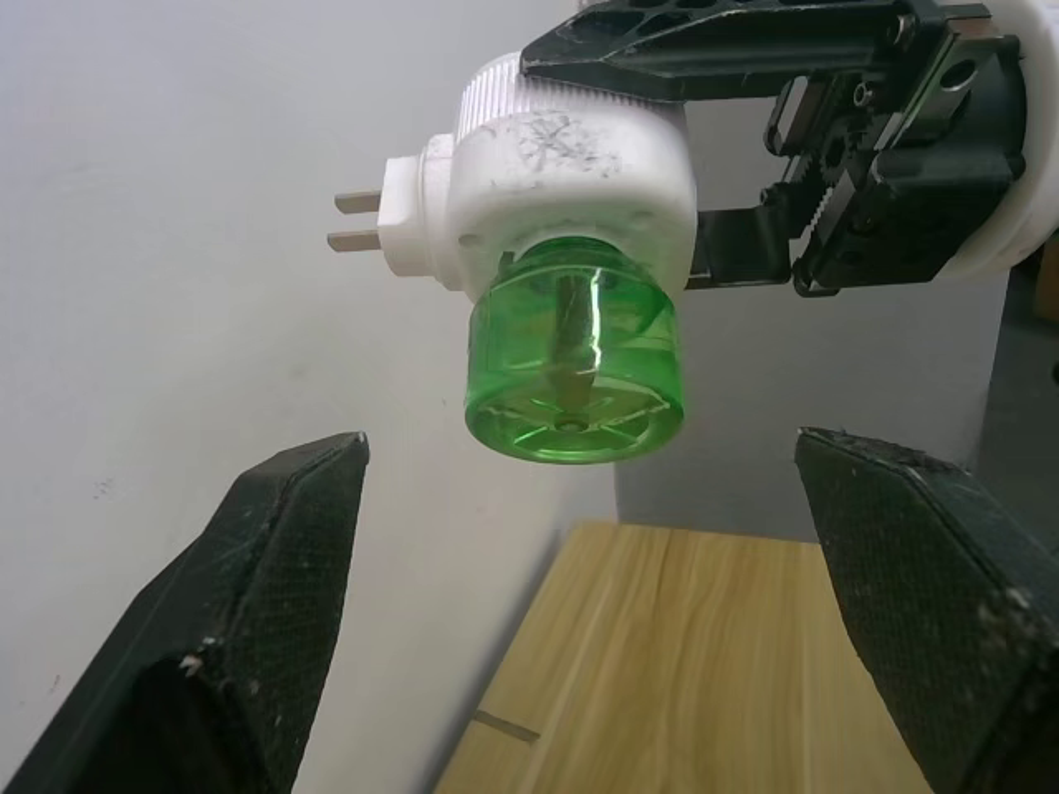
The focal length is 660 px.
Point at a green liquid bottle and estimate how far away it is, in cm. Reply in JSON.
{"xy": [571, 351], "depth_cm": 10.3}
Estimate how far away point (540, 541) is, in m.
0.512
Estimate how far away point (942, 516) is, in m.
0.069
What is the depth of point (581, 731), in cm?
36.9
